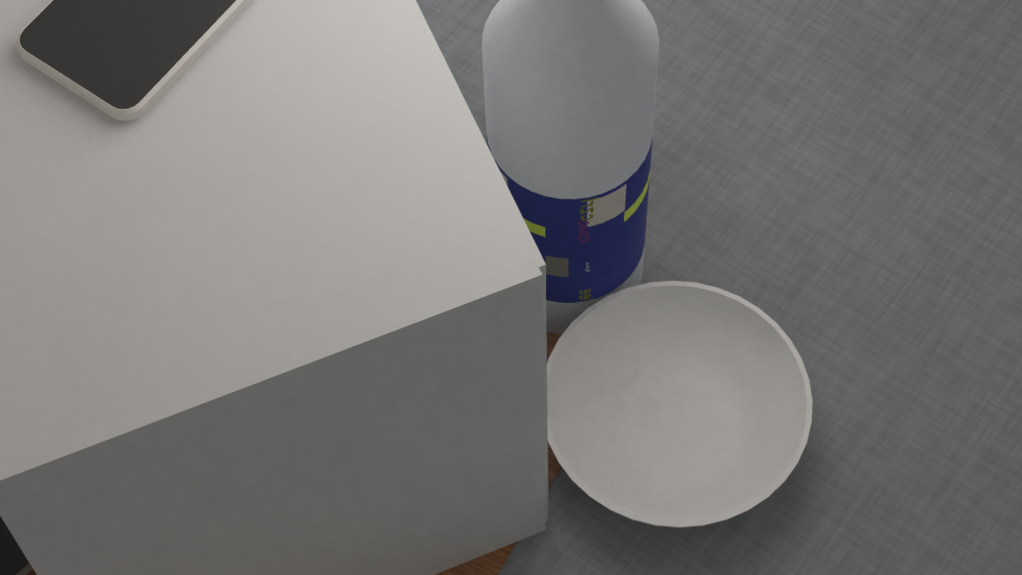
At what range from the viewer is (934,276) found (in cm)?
123.8

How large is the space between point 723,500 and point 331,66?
35.5cm

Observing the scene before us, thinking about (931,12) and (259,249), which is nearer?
(259,249)

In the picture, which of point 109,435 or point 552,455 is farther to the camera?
point 552,455

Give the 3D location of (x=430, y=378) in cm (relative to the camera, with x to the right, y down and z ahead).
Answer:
(-3.6, 4.1, 94.6)

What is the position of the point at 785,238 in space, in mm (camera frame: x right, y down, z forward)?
(164, -29, 1252)

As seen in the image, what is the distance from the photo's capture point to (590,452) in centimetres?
117.6

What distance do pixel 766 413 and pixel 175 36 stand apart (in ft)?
1.37

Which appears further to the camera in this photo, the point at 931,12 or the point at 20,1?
the point at 931,12

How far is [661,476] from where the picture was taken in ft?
3.85

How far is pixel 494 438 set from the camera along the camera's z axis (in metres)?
1.03

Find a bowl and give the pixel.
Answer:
(677, 403)

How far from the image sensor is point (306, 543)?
1048 mm

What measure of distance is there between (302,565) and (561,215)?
0.23 metres

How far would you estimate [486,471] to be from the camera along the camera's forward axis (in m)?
1.06

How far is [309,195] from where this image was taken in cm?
92.7

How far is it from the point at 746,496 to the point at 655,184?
219mm

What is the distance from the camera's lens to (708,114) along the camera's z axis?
4.248ft
